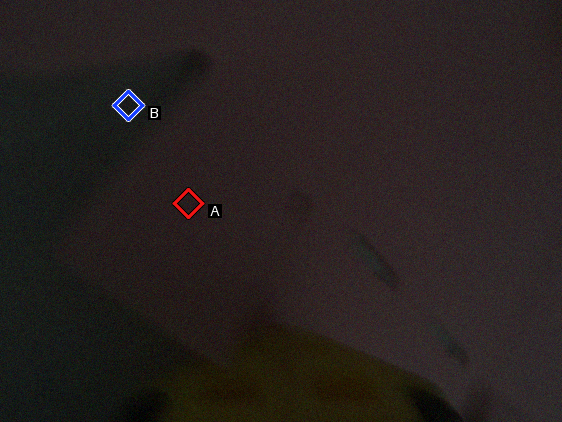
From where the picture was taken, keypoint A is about 8.2cm away.
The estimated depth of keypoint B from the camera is 7.6cm.
